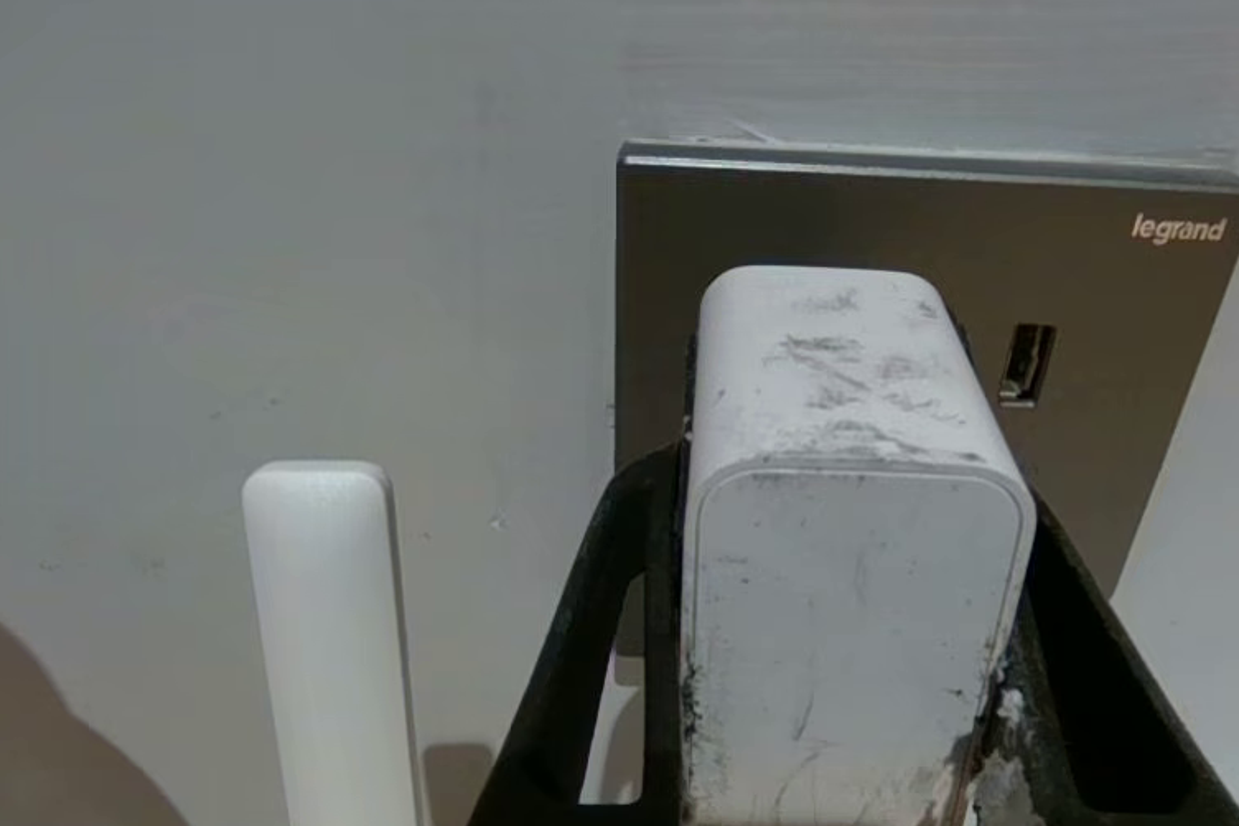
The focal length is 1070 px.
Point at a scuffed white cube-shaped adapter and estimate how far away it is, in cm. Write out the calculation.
Position in the image: (855, 582)
Opposite edges: (680, 615), (1011, 634)
Apparent size = sqrt((1011 - 680)**2 + (634 - 615)**2) = 332 px
Physical size ~ 2.9 cm
Distance = focal length * physical size / apparent size = 1070 * 2.9 / 332 = 9.3 cm
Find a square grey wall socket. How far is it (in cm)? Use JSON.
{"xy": [1119, 333], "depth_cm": 15.2}
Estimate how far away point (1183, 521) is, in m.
0.18
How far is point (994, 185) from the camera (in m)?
0.14
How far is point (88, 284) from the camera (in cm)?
15.5
